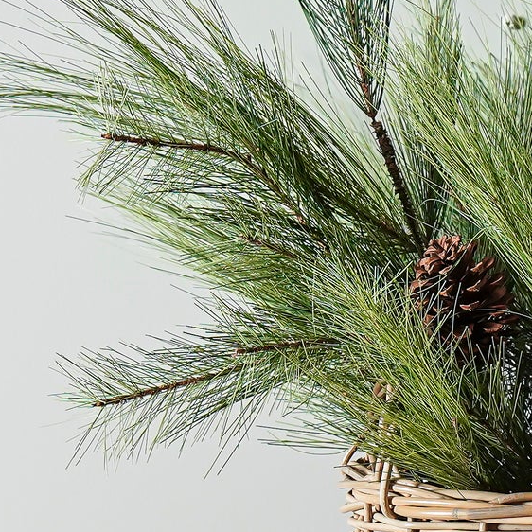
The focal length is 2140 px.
the pine cone near <461, 296> width - 0.05 m.
